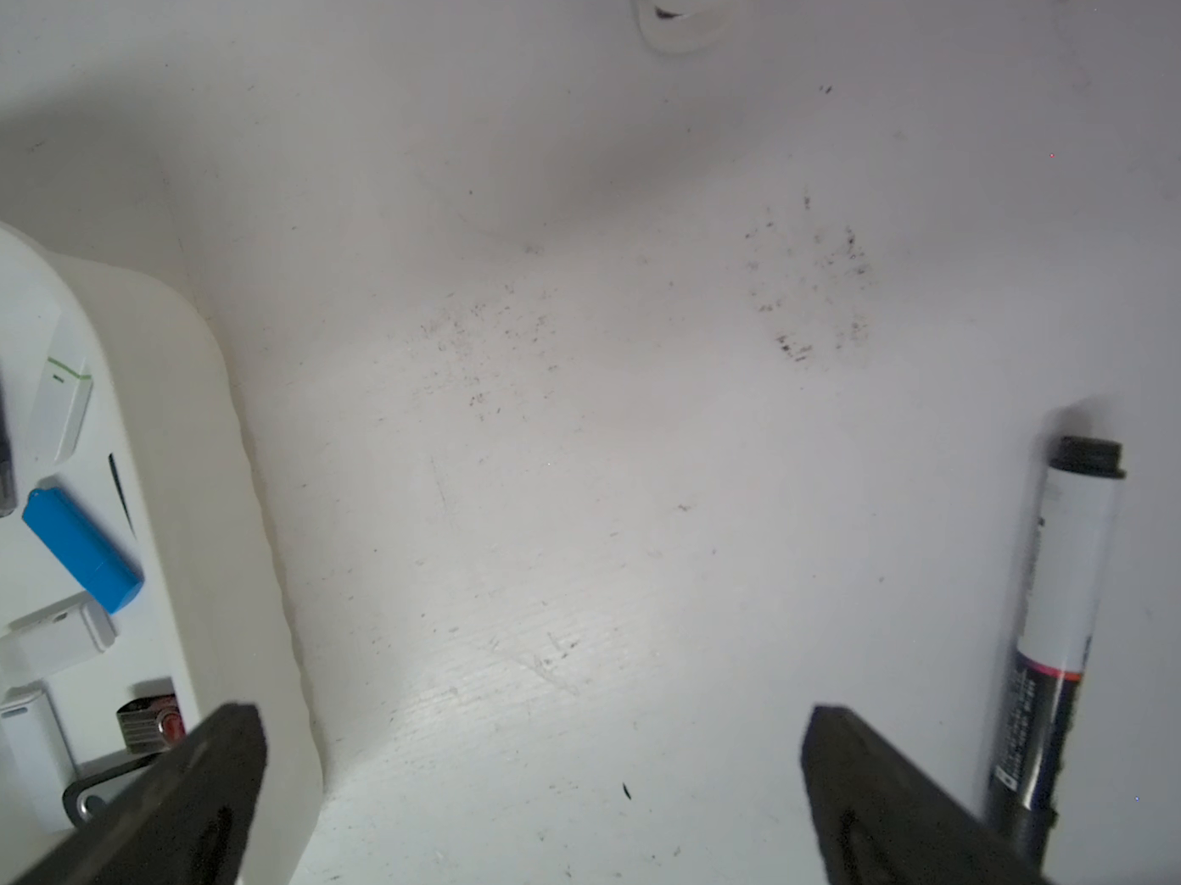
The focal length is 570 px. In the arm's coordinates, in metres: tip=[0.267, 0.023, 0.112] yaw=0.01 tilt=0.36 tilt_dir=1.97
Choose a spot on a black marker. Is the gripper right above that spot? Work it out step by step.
Black marker: at (1084, 470)
Where the gripper would land: (561, 527)
Error right in the picture ≈ 0.149 m
Error up in the picture ≈ 0.029 m
Picture right, in the arm's axes = (cos(yaw), sin(yaw)) = (cos(0.01), sin(0.01)) = (1.000, 0.010)
Picture up, in the arm's axes = (-sin(yaw), cos(yaw)) = (-0.010, 1.000)
Move = error right × picture right + error up × picture up = 0.149 × (1.000, 0.010) + 0.029 × (-0.010, 1.000) = (0.149, 0.030) m
Target = tip + move = (0.267, 0.023) + (0.149, 0.030) = (0.416, 0.053) m
Distance to move = √(0.149² + 0.030²) = 0.152 m
Lined up (within 0.02 m)? 0.152 ≥ 0.02, so no
